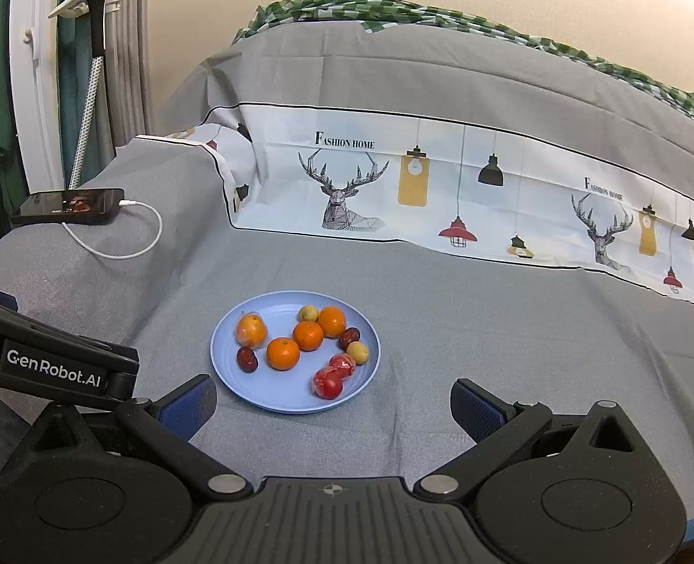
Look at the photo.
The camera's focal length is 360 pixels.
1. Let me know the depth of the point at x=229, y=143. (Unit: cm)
67.0 cm
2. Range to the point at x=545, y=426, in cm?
7.6 cm
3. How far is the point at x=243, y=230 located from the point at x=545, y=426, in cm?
66.9 cm
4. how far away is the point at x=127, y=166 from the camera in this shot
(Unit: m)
0.512 m
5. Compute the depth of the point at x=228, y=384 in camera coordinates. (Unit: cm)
35.3 cm
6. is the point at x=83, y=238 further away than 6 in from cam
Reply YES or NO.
YES
